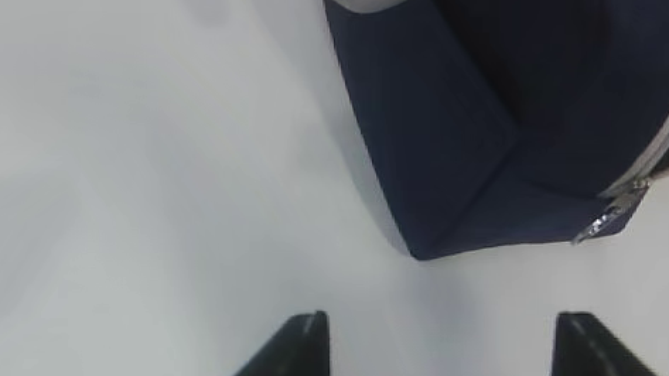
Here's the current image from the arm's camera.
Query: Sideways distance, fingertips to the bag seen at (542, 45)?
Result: Right: 0.040 metres.
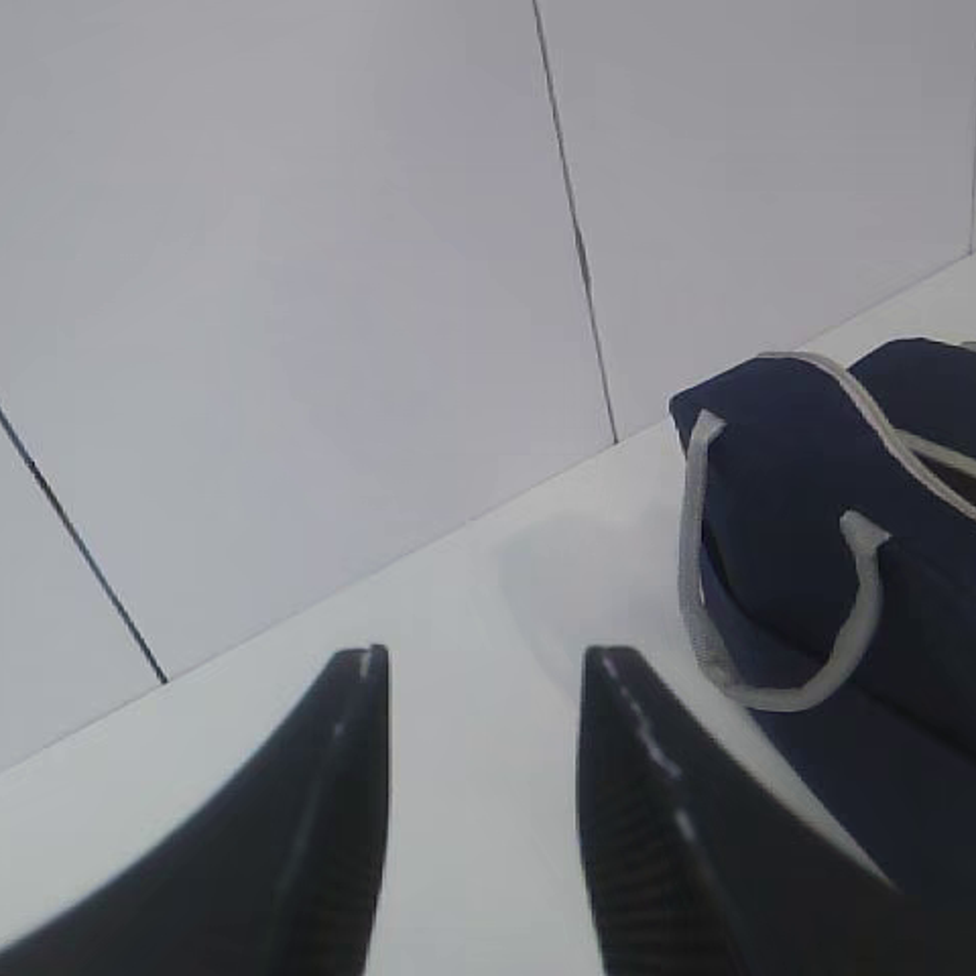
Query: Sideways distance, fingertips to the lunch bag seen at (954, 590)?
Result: Right: 0.169 metres.
